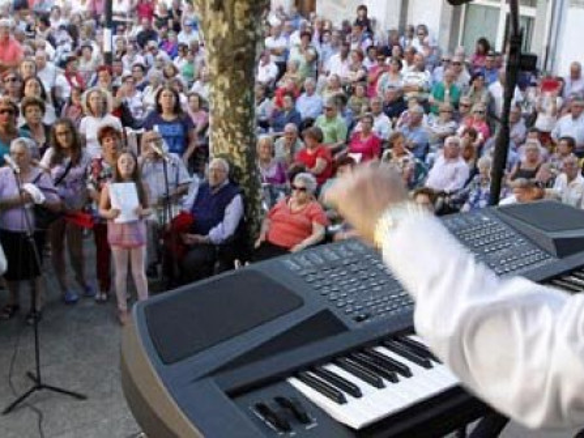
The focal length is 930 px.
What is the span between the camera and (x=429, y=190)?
7.18 meters

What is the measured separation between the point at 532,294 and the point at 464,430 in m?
1.75

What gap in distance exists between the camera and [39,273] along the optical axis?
5.91 m

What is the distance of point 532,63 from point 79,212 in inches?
161

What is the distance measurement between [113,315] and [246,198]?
156 cm

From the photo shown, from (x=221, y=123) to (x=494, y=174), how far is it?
4.46 m

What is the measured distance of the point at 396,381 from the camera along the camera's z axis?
5.90 ft

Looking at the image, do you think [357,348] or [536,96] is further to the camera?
[536,96]

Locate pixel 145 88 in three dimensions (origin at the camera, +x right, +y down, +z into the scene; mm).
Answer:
(-1686, -1507, 10735)

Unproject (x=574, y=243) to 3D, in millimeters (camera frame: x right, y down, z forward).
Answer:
(775, 68, 2525)

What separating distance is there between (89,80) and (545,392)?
11.2 m

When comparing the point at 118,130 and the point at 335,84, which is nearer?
the point at 118,130

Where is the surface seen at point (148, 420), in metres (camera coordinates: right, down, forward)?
(-0.25, 0.36, 1.64)

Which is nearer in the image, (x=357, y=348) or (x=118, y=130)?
(x=357, y=348)

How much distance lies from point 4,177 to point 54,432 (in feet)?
6.75

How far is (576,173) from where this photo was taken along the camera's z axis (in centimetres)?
765

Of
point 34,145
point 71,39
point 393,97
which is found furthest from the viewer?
point 71,39

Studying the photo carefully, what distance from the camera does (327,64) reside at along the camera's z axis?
14.4m

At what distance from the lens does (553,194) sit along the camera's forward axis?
7.09m

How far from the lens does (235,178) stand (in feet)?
23.5

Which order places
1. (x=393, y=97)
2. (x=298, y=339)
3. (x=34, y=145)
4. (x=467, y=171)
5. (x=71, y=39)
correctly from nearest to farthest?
(x=298, y=339) < (x=34, y=145) < (x=467, y=171) < (x=393, y=97) < (x=71, y=39)

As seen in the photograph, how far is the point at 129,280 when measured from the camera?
22.7ft

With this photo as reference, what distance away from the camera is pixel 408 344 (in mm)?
1944
